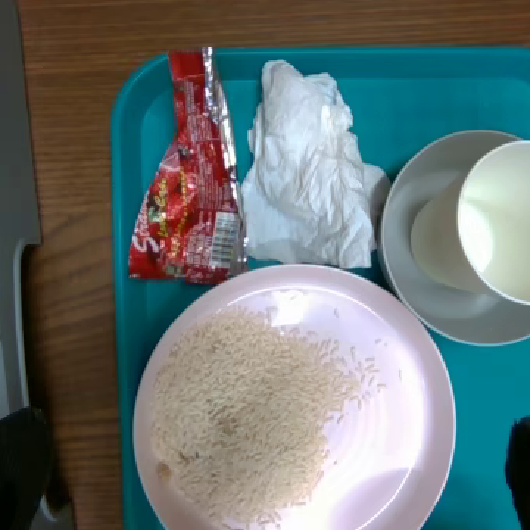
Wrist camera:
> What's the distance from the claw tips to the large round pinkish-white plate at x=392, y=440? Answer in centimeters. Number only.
22.3
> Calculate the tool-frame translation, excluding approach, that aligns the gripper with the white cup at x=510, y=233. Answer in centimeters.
13.5 to the right; 3.4 down
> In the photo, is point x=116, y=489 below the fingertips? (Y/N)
Y
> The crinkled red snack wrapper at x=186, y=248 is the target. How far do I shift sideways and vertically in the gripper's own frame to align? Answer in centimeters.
5.5 to the left; 4.3 down
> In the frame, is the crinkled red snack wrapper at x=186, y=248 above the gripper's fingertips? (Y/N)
Y
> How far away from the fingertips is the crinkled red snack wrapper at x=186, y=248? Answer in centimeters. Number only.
19.9
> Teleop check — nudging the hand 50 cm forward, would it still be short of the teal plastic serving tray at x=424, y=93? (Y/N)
N
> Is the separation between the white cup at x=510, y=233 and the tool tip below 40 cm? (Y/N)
Y
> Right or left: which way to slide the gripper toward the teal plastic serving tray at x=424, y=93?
right
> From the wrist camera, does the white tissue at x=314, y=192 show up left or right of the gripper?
right
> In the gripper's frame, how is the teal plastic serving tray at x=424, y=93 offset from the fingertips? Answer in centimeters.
9.4 to the right; 3.6 up; 25.9 forward
